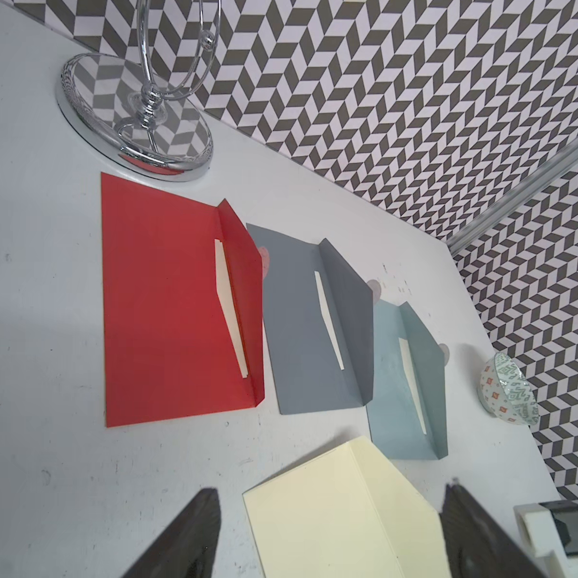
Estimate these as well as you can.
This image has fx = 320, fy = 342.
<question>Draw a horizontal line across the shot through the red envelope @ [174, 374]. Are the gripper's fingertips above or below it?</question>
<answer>Below</answer>
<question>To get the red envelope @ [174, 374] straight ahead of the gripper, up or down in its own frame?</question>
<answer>Down</answer>
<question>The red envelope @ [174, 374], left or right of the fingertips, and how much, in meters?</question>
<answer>0.118 m left</answer>
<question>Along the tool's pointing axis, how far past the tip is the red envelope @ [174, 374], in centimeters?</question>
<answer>About 15.3 cm</answer>
